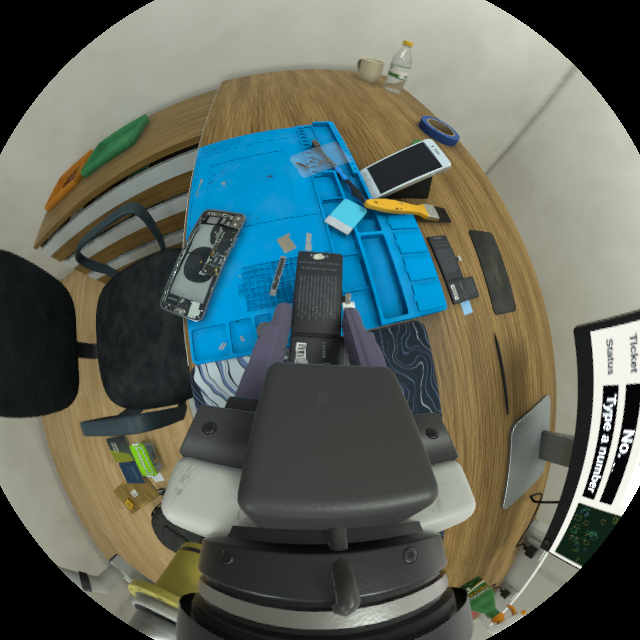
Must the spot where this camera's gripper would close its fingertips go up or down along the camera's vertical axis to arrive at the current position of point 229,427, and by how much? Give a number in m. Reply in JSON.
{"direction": "down", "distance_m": 0.035}

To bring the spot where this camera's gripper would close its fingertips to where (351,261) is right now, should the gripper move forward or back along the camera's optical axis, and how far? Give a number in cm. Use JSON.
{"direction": "forward", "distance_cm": 9.4}

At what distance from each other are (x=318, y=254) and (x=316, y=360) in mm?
90

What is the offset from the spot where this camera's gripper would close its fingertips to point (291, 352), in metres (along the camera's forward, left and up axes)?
(-0.005, 0.020, -0.029)

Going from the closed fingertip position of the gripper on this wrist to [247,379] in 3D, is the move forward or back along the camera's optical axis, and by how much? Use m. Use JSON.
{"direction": "back", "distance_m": 0.083}

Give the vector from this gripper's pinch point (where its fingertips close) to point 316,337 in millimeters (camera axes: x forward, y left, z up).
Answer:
(-1, 1, -17)

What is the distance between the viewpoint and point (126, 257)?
2.252ft

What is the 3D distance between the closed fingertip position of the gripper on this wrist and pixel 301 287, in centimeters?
2.7

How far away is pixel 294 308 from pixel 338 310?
0.04 m

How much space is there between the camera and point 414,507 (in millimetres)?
22

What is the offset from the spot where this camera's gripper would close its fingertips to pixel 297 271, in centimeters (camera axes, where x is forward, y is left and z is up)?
(1.0, 1.7, 3.7)

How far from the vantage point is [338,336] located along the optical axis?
170 millimetres

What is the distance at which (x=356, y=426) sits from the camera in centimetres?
3.5

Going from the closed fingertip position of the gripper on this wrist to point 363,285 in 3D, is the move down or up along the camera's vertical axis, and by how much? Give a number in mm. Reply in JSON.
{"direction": "up", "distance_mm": 38}

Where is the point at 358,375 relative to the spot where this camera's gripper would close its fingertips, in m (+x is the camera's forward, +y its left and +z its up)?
(-0.121, -0.011, -0.016)

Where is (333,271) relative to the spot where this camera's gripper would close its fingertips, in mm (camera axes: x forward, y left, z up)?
(12, -14, 37)

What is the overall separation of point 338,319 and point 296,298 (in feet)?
0.12

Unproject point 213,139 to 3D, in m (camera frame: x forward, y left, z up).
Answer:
(0.305, 0.224, 0.379)

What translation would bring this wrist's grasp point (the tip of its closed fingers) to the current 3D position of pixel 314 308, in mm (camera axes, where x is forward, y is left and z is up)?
(4, 2, 5)

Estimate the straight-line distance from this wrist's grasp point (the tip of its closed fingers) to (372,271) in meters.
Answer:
0.13
